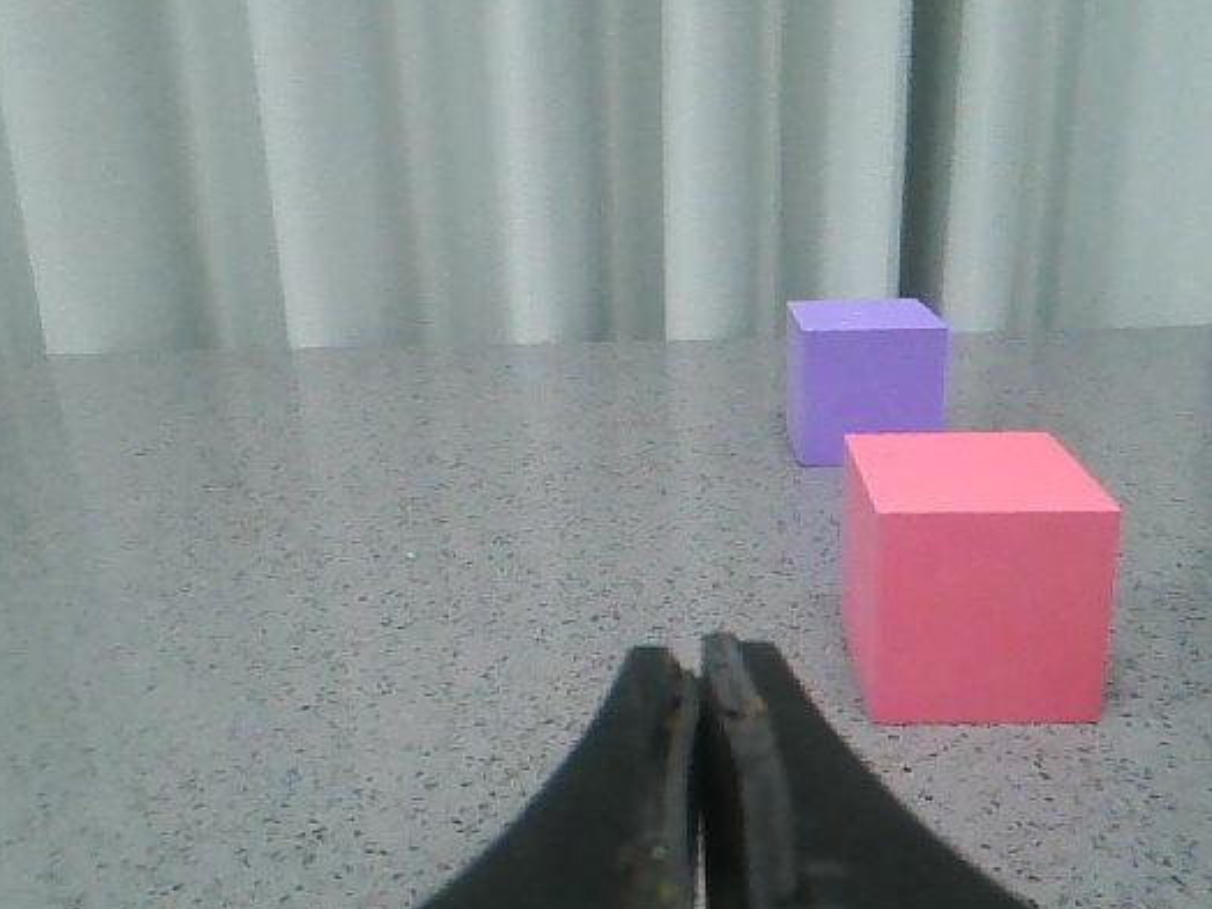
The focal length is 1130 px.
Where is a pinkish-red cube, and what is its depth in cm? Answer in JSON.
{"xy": [979, 535], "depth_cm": 27.8}
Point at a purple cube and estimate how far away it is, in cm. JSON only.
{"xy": [866, 361], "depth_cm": 46.8}
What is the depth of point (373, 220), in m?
0.678
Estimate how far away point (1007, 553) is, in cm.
28.0
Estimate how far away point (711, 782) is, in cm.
10.8
